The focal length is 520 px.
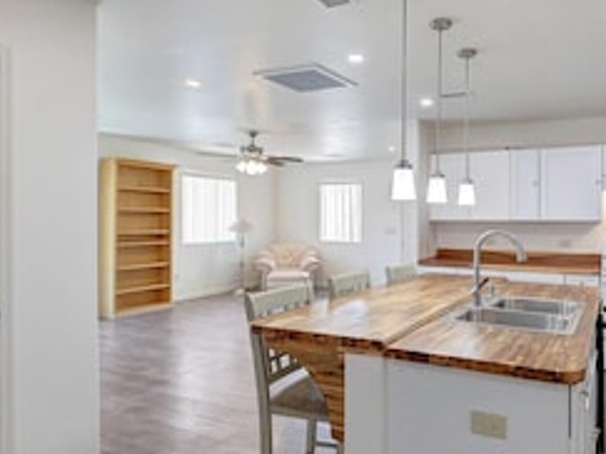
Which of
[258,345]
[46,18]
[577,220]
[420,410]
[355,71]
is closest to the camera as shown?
[420,410]

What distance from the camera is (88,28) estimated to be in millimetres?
2938

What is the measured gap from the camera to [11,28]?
2657mm

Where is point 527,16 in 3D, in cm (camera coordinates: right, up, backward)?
(126, 115, -260)

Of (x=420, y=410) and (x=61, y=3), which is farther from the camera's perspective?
(x=61, y=3)

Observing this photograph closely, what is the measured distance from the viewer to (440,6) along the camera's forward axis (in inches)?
102

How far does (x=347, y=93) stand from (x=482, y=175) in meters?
1.81

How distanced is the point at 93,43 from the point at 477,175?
376 centimetres

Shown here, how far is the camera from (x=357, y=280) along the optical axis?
3.28 m

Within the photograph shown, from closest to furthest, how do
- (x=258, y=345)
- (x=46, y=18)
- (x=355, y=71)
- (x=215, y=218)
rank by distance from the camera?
(x=258, y=345) → (x=46, y=18) → (x=355, y=71) → (x=215, y=218)

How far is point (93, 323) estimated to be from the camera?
2.96 meters

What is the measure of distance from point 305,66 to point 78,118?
1.53m

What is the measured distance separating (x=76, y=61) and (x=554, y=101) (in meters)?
3.67

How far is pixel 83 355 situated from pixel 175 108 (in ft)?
10.3

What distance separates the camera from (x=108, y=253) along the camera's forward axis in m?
7.63

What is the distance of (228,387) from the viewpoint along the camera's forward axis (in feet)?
14.3

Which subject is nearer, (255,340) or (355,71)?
(255,340)

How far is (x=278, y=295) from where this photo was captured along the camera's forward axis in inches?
102

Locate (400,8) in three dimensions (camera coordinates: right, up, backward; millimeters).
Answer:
(562, 1147, -2654)

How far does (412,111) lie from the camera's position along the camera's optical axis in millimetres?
4988

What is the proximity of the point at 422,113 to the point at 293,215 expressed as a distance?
15.6 ft

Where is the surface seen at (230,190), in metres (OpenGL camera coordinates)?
(-0.99, 0.63, -9.29)

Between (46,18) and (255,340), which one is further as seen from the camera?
(46,18)
